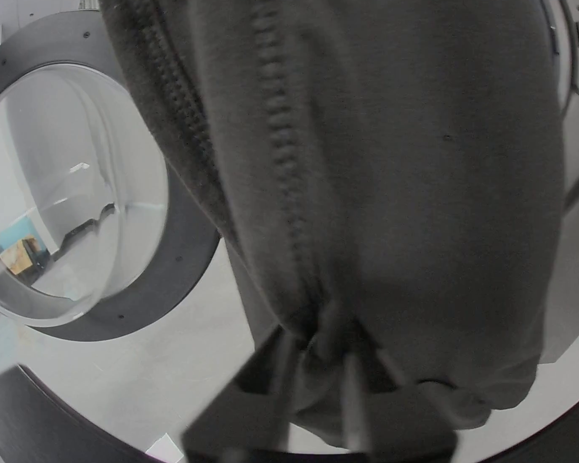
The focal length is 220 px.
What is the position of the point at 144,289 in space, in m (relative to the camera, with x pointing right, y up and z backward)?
(-0.203, -0.086, -0.279)

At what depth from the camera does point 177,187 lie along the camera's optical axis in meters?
0.258

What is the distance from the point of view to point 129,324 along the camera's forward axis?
27.9 cm

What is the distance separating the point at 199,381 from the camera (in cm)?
44.7

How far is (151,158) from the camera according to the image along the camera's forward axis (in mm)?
233

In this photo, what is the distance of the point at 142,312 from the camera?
0.938 ft

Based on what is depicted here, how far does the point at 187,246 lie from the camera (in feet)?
0.947

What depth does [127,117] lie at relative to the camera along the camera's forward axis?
200 millimetres

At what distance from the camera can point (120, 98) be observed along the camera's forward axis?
18.8 centimetres

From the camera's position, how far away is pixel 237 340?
495 mm
